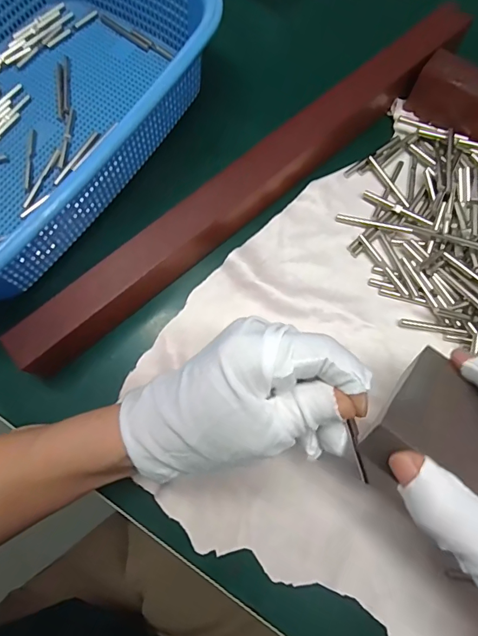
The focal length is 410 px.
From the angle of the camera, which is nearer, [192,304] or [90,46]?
[192,304]

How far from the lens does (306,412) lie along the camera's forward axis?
0.187m

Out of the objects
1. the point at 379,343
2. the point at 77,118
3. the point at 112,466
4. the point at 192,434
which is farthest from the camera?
the point at 77,118

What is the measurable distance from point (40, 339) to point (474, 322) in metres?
0.276

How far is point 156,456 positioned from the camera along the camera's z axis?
19.8 cm

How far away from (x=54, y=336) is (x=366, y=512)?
216 millimetres

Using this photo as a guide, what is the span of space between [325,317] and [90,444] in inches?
6.57

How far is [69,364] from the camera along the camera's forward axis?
0.919 ft

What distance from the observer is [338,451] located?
0.660ft

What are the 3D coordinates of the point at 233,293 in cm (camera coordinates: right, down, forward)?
(-0.4, -1.7, 29.0)

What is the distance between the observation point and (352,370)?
17.7 cm

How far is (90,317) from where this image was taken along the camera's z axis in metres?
0.252

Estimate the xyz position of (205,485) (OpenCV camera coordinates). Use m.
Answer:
(-0.021, 0.105, 0.260)

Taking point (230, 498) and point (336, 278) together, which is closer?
point (230, 498)

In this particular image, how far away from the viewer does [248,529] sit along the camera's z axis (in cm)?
25.3

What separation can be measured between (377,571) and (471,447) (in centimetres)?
11.0

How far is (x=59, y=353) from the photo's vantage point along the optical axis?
0.838 feet

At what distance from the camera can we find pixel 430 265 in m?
0.280

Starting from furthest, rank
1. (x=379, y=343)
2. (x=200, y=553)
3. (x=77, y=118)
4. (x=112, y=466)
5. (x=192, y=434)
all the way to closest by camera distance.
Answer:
(x=77, y=118), (x=379, y=343), (x=200, y=553), (x=112, y=466), (x=192, y=434)

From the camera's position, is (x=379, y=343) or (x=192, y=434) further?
(x=379, y=343)

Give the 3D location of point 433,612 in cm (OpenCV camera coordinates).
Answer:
(11.1, 16.9, 24.1)

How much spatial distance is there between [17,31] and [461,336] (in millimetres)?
428

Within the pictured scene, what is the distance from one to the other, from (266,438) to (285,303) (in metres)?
0.121
